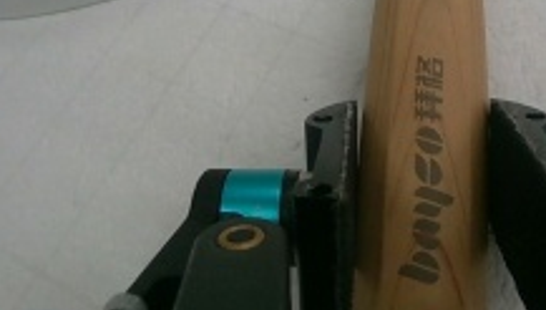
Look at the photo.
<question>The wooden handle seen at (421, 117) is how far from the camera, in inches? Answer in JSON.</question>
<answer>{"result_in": 3.2}</answer>
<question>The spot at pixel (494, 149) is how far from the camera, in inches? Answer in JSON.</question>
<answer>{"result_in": 3.2}</answer>
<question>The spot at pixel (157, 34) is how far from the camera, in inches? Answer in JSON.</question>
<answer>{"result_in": 5.4}</answer>
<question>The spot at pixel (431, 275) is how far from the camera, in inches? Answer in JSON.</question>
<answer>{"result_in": 3.1}</answer>
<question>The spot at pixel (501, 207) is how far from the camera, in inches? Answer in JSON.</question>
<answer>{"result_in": 3.1}</answer>
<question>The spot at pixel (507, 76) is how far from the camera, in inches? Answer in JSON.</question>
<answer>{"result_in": 4.4}</answer>
